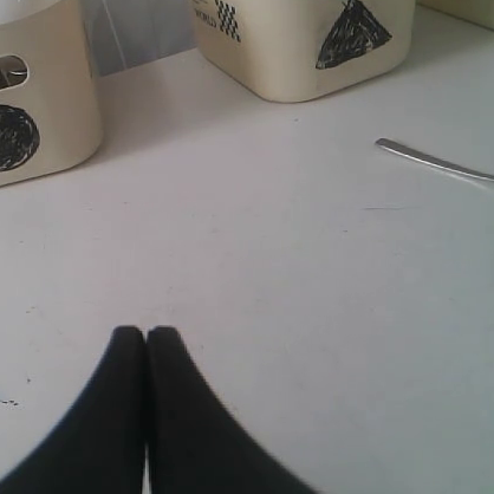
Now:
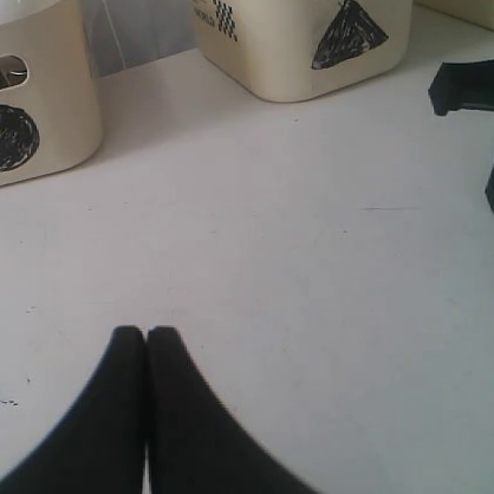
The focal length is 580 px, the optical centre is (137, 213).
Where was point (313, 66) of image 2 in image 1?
[317, 66]
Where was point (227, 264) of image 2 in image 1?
[228, 264]
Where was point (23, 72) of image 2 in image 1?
[23, 72]
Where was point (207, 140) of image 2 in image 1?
[208, 140]
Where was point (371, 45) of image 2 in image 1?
[375, 44]
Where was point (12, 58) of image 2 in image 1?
[12, 58]
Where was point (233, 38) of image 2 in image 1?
[235, 38]
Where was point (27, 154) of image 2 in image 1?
[27, 154]
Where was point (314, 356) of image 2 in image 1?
[317, 357]
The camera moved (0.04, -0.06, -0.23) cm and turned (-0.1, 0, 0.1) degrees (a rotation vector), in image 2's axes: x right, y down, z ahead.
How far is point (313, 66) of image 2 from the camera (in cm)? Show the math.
Match in image 1: (317, 66)
Lens distortion: small
Corrected for the turn = (317, 66) rotated by (0.1, 0, -0.1) degrees = (317, 65)
Disparity in x = 317 - 313 = 4 px, too small to triangulate
Depth by eye ≈ 50.3 cm
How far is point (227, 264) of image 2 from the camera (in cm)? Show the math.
Match in image 1: (228, 264)
Lens distortion: small
Corrected for the turn = (228, 264) rotated by (0.1, 0, -0.1) degrees = (228, 263)
Disparity in x = 228 - 227 = 1 px, too small to triangulate
Depth by eye ≈ 37.1 cm
